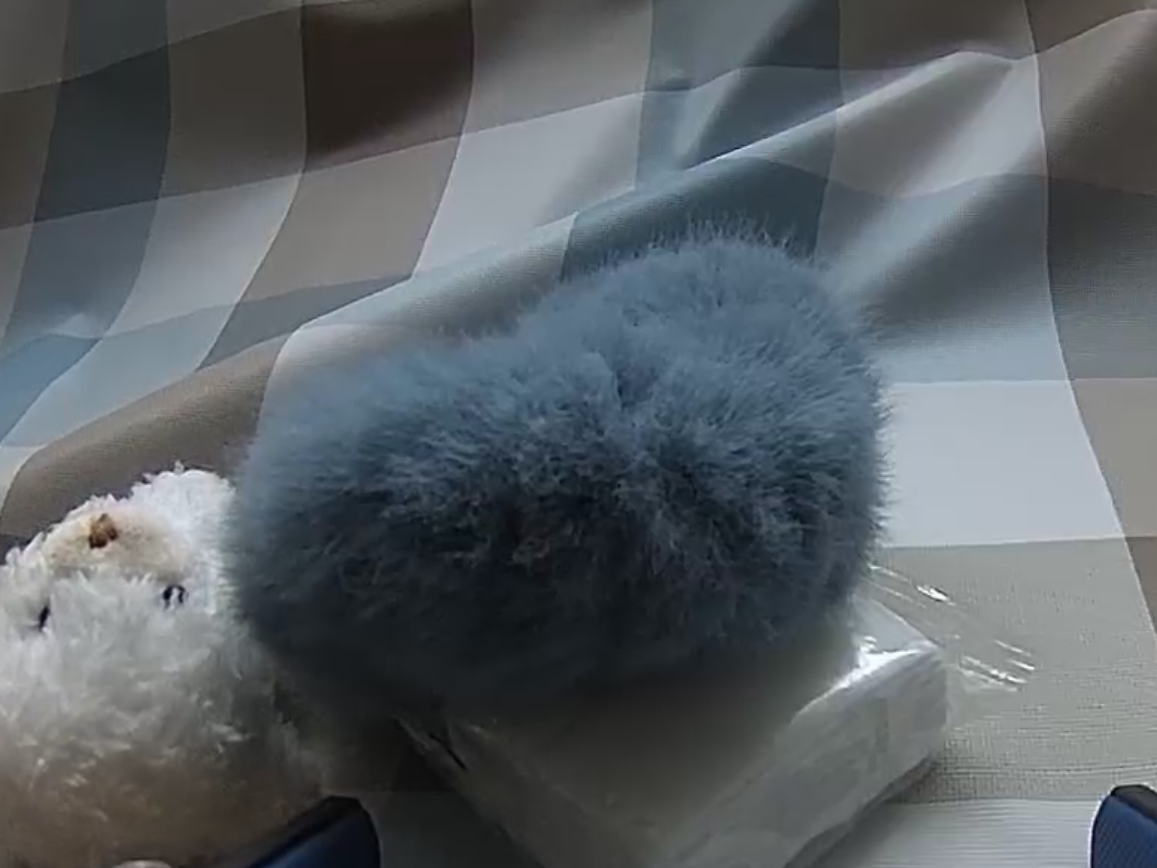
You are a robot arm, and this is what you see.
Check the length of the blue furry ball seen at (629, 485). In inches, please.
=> 3.3
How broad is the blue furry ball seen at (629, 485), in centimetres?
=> 4.7
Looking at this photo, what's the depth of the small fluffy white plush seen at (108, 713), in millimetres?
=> 132
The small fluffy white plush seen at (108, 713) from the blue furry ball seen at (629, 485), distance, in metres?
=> 0.080
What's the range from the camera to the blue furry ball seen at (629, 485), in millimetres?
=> 121
